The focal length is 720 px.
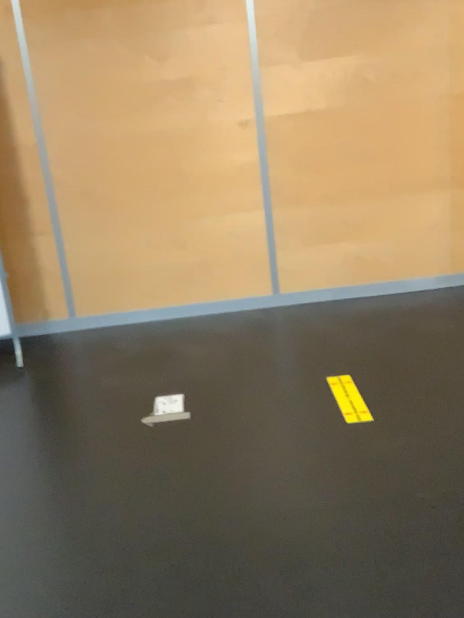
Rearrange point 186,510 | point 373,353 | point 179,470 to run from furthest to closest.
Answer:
point 373,353 → point 179,470 → point 186,510

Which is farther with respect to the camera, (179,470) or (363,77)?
(363,77)

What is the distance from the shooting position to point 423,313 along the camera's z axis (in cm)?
381

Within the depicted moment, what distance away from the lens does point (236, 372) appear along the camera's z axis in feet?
11.0

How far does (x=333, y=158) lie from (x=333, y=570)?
2366 millimetres

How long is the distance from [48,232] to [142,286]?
1.96 feet

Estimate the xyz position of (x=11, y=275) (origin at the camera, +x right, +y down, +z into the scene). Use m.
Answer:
(-1.23, -0.18, 3.97)

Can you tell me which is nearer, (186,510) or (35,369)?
(186,510)

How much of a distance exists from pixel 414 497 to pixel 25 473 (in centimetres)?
139

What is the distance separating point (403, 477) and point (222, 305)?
183 centimetres

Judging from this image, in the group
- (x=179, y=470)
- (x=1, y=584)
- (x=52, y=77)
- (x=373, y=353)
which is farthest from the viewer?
(x=52, y=77)

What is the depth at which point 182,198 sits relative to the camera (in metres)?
3.87

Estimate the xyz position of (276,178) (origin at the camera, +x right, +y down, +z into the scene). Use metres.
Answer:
(0.24, -0.71, 3.86)

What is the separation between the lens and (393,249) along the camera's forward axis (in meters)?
4.03

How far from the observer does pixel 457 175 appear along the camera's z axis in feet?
12.8

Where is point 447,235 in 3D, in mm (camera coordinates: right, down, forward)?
(1200, -410, 4024)

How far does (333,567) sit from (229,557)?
0.30 meters

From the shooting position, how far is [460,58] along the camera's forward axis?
369cm

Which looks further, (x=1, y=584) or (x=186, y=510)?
(x=186, y=510)

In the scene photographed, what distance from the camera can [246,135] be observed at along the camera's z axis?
12.4ft

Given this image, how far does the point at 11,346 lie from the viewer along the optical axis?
381 centimetres

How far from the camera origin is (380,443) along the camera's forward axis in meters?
2.66

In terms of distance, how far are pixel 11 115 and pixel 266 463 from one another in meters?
2.28
